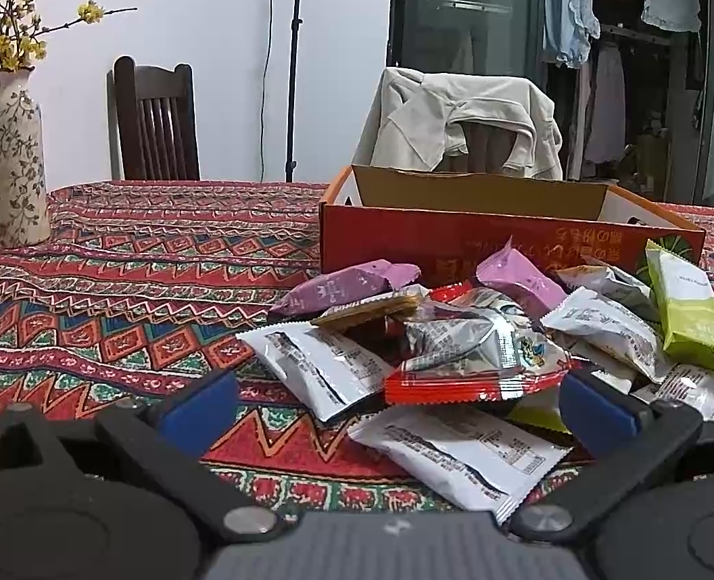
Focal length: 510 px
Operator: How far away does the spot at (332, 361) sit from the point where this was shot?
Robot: Roughly 26.6 cm from the viewpoint.
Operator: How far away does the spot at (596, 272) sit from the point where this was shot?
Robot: Roughly 33.4 cm from the viewpoint.
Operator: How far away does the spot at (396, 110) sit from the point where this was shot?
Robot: Roughly 128.7 cm from the viewpoint.
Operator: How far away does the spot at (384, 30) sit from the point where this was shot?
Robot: Roughly 188.7 cm from the viewpoint.
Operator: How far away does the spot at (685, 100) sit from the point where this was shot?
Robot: Roughly 319.7 cm from the viewpoint.
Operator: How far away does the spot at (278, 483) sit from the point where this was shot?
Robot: Roughly 19.6 cm from the viewpoint.
